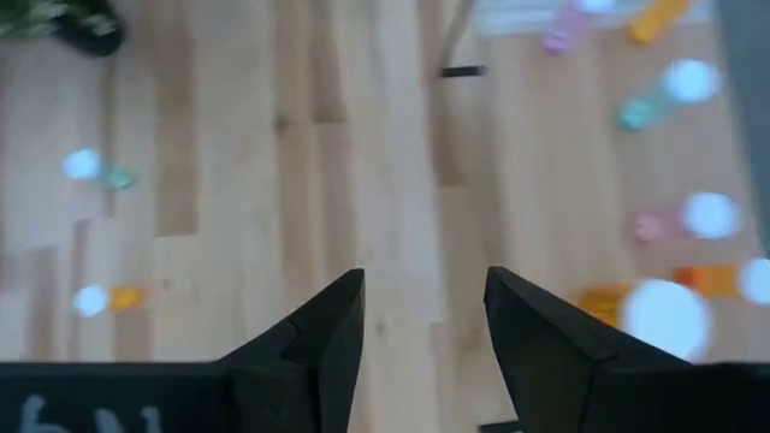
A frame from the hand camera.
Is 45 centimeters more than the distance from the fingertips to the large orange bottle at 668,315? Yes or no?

yes

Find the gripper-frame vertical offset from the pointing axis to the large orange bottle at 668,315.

down 6.9 centimeters

